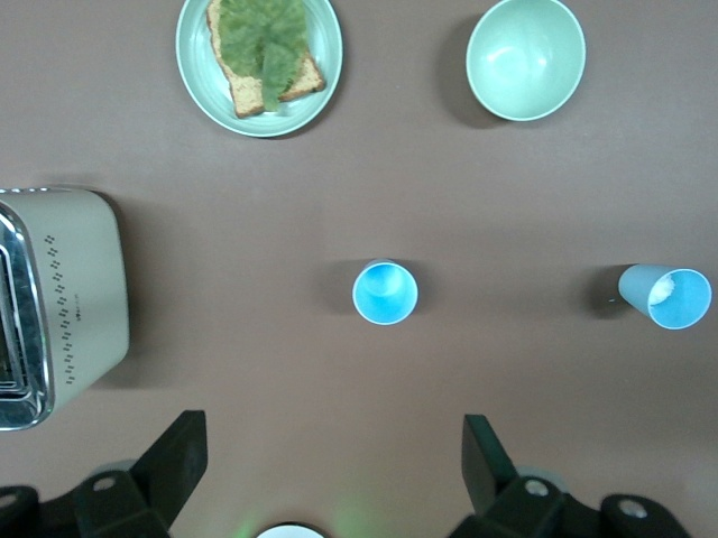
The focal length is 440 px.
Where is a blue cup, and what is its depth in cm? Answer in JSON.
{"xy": [674, 296], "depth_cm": 56.8}
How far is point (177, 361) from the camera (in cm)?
63.1
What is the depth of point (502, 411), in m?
0.649
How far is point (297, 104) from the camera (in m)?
0.549
